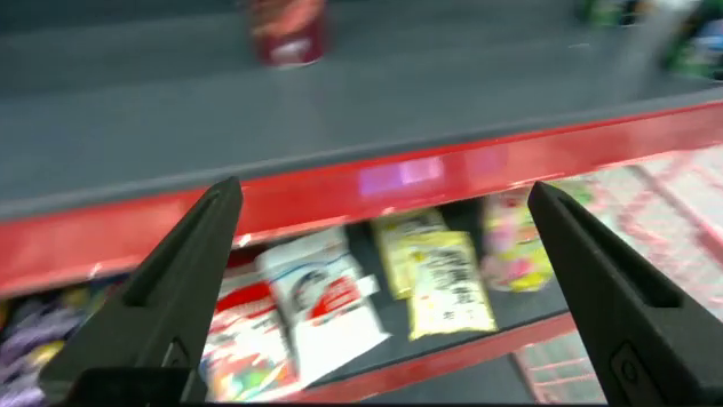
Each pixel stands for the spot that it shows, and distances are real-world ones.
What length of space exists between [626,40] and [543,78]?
144 millimetres

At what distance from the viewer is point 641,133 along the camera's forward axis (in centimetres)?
29.3

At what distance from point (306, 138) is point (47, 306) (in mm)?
611

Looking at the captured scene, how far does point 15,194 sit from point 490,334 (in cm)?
60.2

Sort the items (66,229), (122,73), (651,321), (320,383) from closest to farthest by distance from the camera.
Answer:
(651,321) < (66,229) < (122,73) < (320,383)

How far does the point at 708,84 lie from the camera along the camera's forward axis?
316 millimetres

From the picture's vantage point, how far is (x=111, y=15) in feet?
1.335

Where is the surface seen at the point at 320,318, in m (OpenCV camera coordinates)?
(-0.063, 0.177, 0.573)

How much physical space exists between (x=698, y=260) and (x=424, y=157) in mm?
515

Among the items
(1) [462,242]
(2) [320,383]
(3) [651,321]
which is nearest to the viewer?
(3) [651,321]

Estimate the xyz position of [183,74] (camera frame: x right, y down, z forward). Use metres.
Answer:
(-0.158, -0.114, 0.332)

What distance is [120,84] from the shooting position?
321 mm

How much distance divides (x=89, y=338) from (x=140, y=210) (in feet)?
0.564

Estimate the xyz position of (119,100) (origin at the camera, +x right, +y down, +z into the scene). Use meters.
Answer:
(-0.196, -0.084, 0.302)

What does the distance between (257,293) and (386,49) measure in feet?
1.347

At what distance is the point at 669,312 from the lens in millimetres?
76

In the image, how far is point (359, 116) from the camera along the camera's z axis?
278 millimetres

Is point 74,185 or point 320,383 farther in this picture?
point 320,383

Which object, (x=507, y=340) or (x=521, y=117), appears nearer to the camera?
(x=521, y=117)

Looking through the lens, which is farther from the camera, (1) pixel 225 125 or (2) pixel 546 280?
(2) pixel 546 280

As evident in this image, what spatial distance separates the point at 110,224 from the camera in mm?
217

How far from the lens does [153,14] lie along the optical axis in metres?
0.416

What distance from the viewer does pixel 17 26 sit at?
39.2cm
